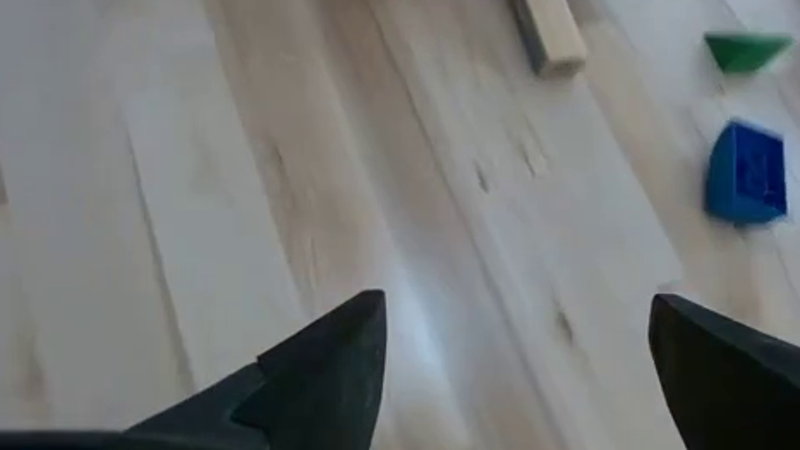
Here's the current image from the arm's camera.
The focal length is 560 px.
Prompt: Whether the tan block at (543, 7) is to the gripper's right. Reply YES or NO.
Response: YES.

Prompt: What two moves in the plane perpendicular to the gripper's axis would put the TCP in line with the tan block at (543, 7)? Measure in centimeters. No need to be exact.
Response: Move the gripper 3 centimeters right and 6 centimeters up.

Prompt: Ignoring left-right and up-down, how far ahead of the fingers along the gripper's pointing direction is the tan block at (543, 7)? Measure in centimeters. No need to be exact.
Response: The tan block at (543, 7): 22 centimeters.

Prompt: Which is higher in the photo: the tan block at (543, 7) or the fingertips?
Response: In the photo, the tan block at (543, 7) appears higher than the fingertips.

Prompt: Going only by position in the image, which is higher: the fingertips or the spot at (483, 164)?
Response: The spot at (483, 164) is higher in the image.

